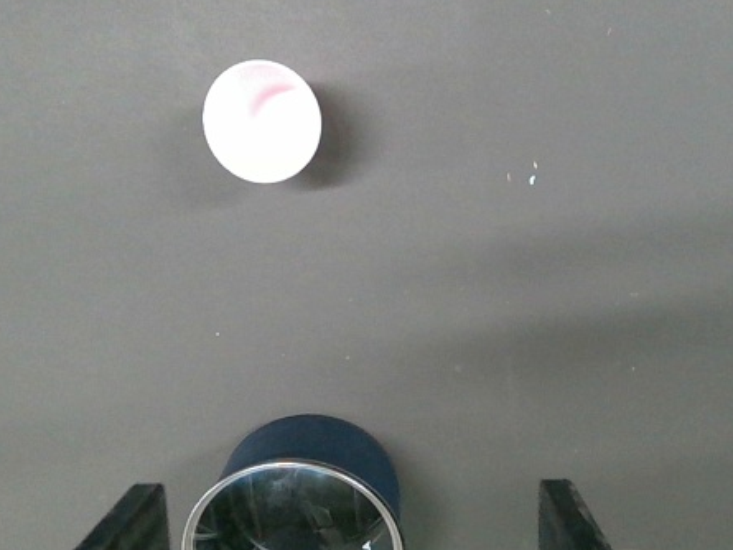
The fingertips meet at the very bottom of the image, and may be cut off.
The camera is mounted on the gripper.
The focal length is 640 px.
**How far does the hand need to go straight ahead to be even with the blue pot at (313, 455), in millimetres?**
316 mm.

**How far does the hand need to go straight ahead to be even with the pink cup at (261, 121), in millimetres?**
329 mm.

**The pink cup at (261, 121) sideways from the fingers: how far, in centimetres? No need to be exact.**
Should be 9 cm to the left.

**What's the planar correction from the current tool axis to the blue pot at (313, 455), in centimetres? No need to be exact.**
You'd move 5 cm to the left and 10 cm down.

